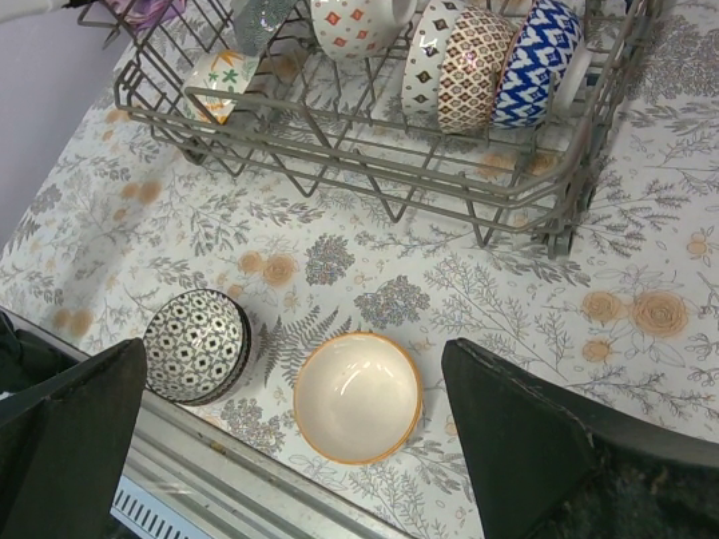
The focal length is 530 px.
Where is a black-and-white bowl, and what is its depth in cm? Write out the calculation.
Position in the image: (198, 337)
Edge pixels: (197, 290), (197, 404)
Size in pixels = 404 - 290 = 114 px
Real size ~ 11.6 cm
Depth = focal length * real size / size in pixels = 530 * 11.6 / 114 = 53.9 cm
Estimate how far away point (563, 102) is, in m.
0.43
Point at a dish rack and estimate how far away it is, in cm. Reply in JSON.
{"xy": [340, 107], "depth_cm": 64.9}
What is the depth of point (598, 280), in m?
0.45
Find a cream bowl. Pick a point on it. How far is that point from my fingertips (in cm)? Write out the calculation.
Where the fingertips would meet: at (293, 343), depth ~ 14.9 cm
Cream bowl: at (358, 388), depth ~ 47.1 cm
Ahead = object depth - fingertip depth = 47.1 - 14.9 = 32.2 cm
Right of the fingertips ~ 5.7 cm
Down from the fingertips ~ 8.1 cm
Straight-line distance = sqrt(ahead**2 + right**2 + down**2) = sqrt(32.2**2 + 5.7**2 + 8.1**2) = 33.7 cm
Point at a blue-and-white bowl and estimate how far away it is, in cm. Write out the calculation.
Position in the image: (551, 34)
Edge pixels: (509, 55), (559, 78)
Size in pixels = sqrt((559 - 509)**2 + (78 - 55)**2) = 55 px
Real size ~ 4.4 cm
Depth = focal length * real size / size in pixels = 530 * 4.4 / 55 = 42.4 cm
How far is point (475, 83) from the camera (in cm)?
44.6
